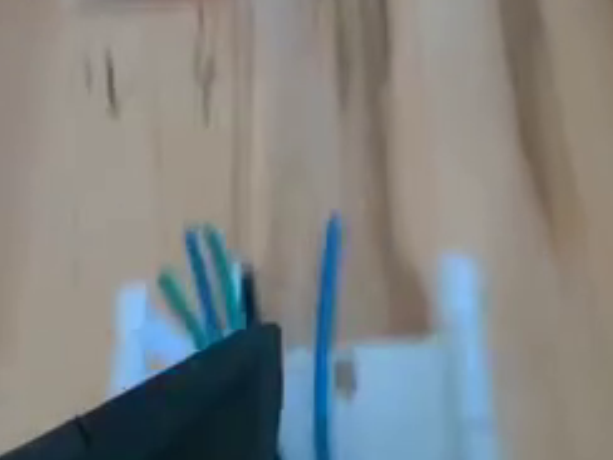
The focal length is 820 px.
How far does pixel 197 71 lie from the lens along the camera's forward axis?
19.2cm

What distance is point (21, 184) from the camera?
18.9 centimetres

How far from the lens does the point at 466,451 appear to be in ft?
0.481

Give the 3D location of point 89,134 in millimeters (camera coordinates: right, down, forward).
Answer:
(-47, -21, 191)

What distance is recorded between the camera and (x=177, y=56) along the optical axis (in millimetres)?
195

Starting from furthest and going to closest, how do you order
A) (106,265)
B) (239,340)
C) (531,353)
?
(106,265), (531,353), (239,340)

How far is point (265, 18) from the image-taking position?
0.637 feet

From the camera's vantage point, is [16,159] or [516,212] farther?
[16,159]

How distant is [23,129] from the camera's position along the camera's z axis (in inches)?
7.68

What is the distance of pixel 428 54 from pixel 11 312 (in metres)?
0.104

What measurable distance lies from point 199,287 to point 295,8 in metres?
0.070

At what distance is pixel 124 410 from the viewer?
3.16 inches

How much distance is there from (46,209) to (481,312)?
0.316ft

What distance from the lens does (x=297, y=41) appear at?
0.190 m

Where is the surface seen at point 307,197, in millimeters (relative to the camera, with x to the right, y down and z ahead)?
(1, -7, 174)

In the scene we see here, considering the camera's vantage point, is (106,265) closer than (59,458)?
No

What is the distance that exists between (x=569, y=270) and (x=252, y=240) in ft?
0.213

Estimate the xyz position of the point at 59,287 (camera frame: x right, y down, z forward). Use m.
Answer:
(-0.050, 0.012, 0.178)

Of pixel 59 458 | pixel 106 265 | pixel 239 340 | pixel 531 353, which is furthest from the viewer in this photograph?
pixel 106 265

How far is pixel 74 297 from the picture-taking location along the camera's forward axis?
17.6cm

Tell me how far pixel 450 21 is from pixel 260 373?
4.64 inches

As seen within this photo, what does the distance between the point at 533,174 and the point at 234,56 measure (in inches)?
2.92
